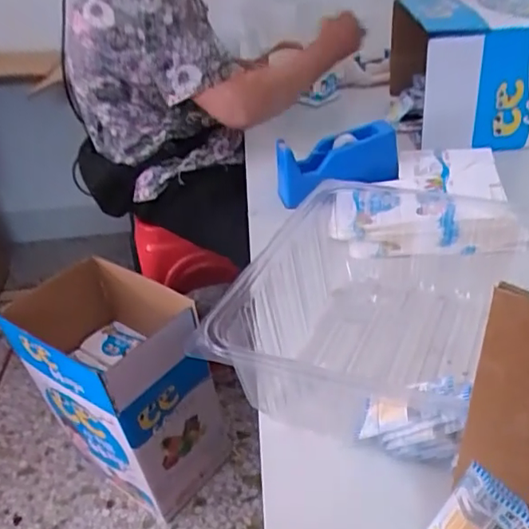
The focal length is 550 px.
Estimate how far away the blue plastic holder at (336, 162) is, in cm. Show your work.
Opposite edges: (277, 176), (397, 152)
True span ≈ 20.1 cm
Apparent span = √((397 − 277)² + (176 − 152)²) = 122 px
Distance = focal length × true span / apparent span = 550 × 20.1 / 122 = 90.6 cm
